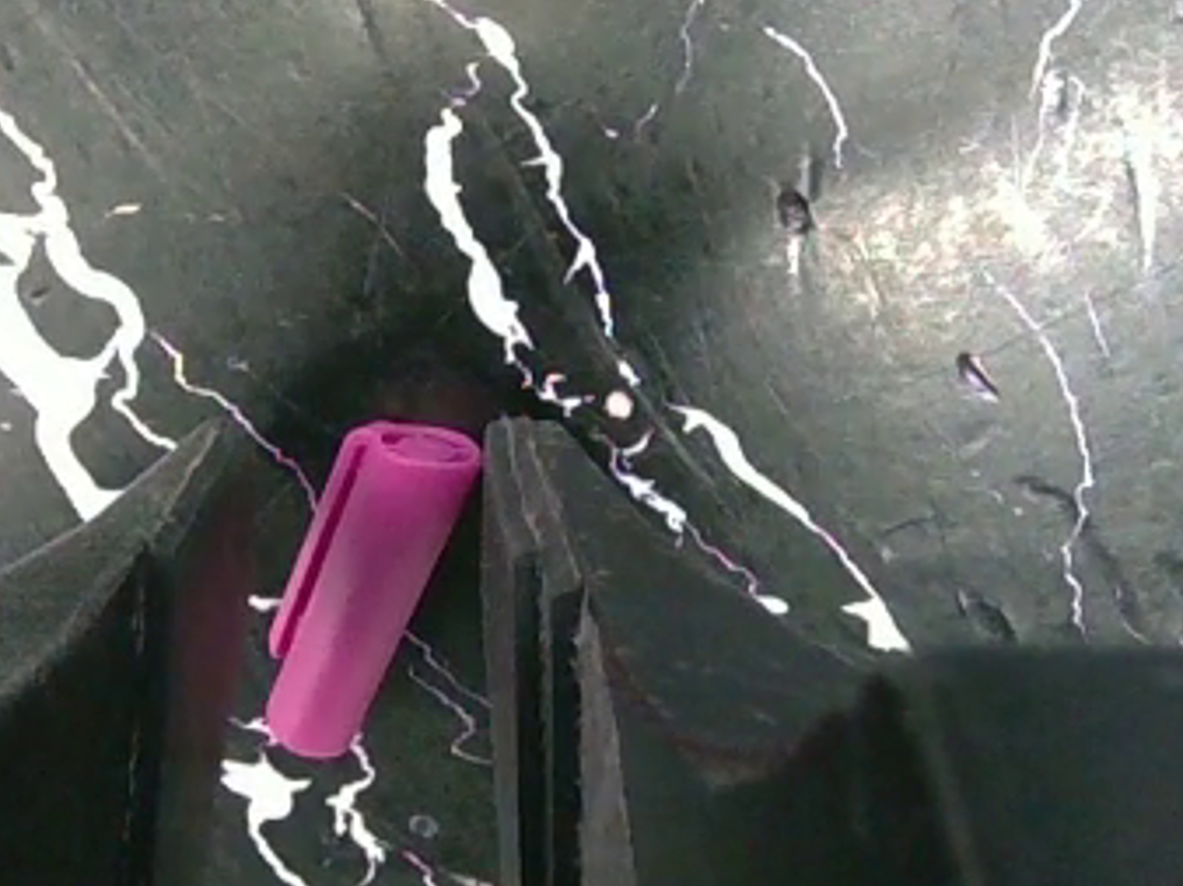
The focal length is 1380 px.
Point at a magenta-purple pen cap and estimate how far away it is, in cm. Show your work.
Pixel: (404, 481)
Edge pixels: (300, 559), (412, 609)
Size in pixels = sqrt((412 - 300)**2 + (609 - 559)**2) = 123 px
Actual size ~ 1.4 cm
Distance = focal length * actual size / size in pixels = 1380 * 1.4 / 123 = 15.7 cm
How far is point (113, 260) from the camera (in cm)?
15.2
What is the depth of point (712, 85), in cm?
13.7
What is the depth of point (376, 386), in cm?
15.2
